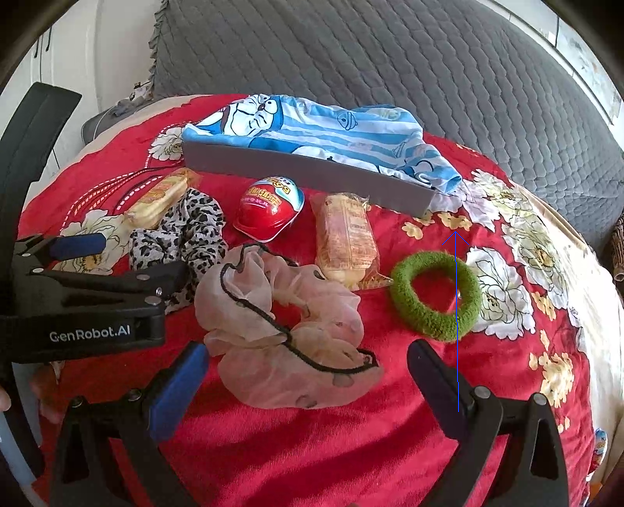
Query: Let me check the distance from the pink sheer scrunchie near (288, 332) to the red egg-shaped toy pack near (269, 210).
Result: Around 10.3 cm.
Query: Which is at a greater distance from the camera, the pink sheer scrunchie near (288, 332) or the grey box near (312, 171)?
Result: The grey box.
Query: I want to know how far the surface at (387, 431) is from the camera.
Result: Around 10.5 cm.
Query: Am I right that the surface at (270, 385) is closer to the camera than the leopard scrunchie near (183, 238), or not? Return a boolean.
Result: True
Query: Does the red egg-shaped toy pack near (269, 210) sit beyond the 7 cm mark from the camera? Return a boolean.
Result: True
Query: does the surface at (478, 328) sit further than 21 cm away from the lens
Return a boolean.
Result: False
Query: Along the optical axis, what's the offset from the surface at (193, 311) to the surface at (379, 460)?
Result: Around -4.7 cm.
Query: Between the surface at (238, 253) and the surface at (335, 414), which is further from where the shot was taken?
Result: The surface at (238, 253).
